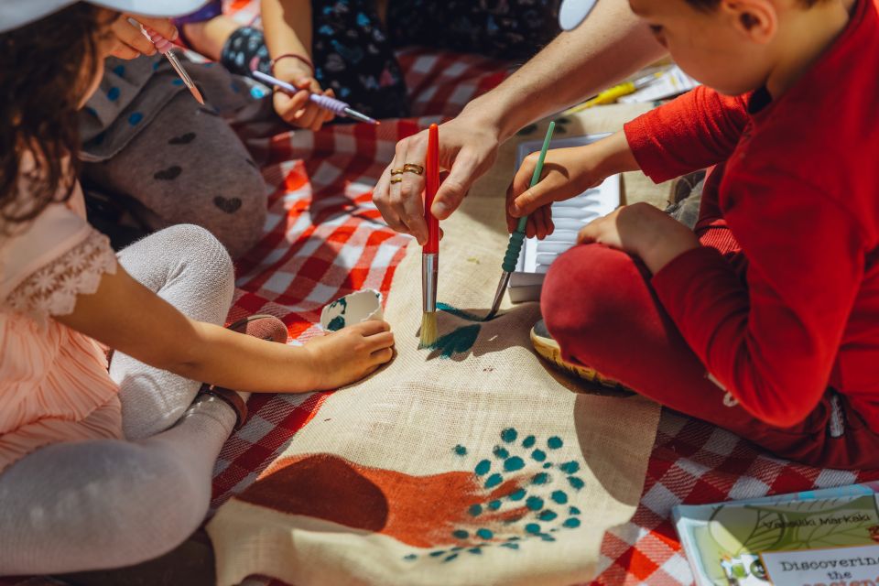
[INFO] the green-handled paintbrush at column 518, row 232 z-depth: 111 cm
[INFO] the pink-handled paintbrush at column 172, row 59 z-depth: 115 cm
[INFO] the point at column 177, row 201 z-depth: 133 cm
[INFO] the point at column 849, row 361 z-depth: 95 cm
[INFO] the point at column 567, row 470 z-depth: 101 cm
[INFO] the point at column 390, row 502 z-depth: 100 cm
[INFO] point-to-point distance the point at column 567, row 470–the pink-handled paintbrush at column 172, row 59: 53 cm
